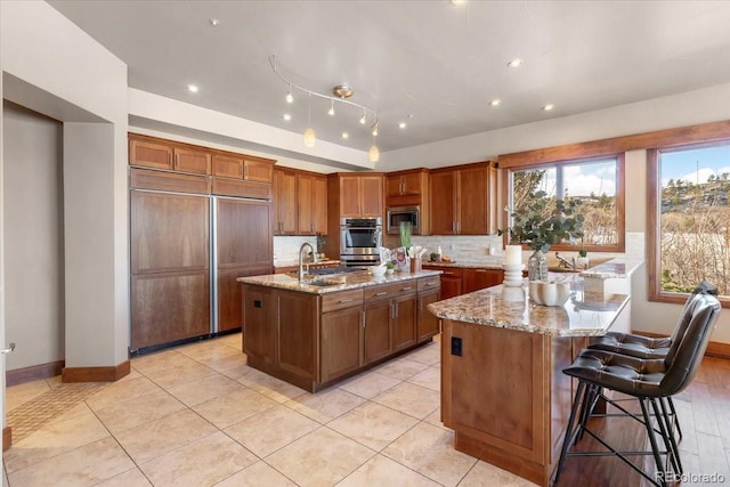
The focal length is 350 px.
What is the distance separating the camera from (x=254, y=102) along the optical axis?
13.1 feet

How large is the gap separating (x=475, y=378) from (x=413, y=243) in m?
4.26

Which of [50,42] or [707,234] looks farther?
[707,234]

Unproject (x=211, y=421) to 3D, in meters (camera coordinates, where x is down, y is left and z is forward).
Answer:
(1.21, 1.05, 2.41)

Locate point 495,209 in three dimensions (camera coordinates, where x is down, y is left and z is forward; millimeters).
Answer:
(-497, -1897, 5121)

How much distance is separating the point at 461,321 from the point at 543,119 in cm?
387

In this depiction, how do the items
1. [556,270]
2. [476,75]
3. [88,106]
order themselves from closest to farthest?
[88,106] < [476,75] < [556,270]

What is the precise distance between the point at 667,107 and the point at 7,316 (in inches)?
266

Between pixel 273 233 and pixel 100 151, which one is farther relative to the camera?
pixel 273 233

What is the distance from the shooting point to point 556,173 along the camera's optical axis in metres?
4.75

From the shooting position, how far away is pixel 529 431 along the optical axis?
69.1 inches

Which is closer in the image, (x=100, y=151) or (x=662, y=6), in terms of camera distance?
(x=662, y=6)

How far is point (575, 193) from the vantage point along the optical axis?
463 cm

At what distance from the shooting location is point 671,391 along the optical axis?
152 cm

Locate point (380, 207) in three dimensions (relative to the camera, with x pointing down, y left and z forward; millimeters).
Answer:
(-615, -260, 5941)

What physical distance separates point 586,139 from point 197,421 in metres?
5.04

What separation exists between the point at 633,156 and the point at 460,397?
3823 mm

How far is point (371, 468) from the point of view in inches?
75.7

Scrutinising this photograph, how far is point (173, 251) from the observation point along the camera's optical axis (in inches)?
153

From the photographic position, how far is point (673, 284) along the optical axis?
4008 mm

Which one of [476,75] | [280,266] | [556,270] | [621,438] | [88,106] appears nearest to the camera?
[621,438]

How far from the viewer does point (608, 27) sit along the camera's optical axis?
2.59 metres

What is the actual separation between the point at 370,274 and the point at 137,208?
8.19 ft
